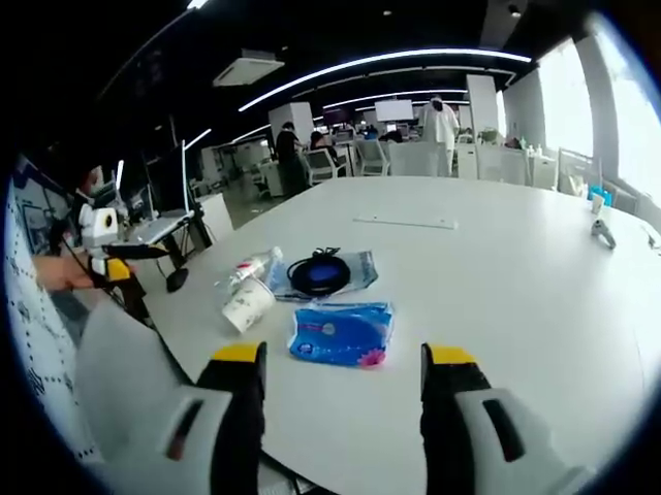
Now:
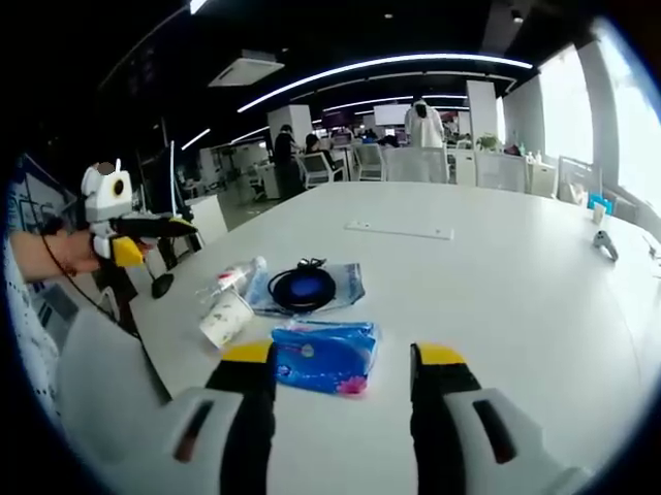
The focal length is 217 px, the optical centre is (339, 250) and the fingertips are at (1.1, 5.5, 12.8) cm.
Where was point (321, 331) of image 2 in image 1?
[340, 311]
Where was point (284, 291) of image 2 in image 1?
[302, 277]
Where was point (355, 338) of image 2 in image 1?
[372, 316]
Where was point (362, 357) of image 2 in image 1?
[379, 332]
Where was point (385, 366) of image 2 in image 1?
[401, 338]
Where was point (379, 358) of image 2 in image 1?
[396, 331]
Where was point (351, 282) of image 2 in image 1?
[365, 267]
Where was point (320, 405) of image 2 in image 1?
[341, 377]
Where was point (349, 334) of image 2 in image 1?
[366, 313]
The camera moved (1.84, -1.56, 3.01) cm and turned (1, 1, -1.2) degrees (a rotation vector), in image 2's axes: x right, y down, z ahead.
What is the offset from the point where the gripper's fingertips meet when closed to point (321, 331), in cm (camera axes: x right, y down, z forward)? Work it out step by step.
Match in image 1: (340, 311)
Lens distortion: too large to triangulate
Depth ≈ 27.8 cm
Right of the camera ≈ -2.4 cm
Down from the camera ≈ 10.9 cm
From the fingertips = (right, down, depth) - fingertips = (-2.4, 10.9, 27.8) - (1.1, 5.5, 12.8) = (-3.5, 5.4, 15.0) cm
Between the fingers? no
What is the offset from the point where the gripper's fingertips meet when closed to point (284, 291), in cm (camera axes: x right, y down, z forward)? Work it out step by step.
Match in image 1: (302, 277)
Lens distortion: too large to triangulate
Depth ≈ 36.4 cm
Right of the camera ≈ -9.6 cm
Down from the camera ≈ 7.0 cm
From the fingertips = (right, down, depth) - fingertips = (-9.6, 7.0, 36.4) - (1.1, 5.5, 12.8) = (-10.7, 1.5, 23.6) cm
Between the fingers? no
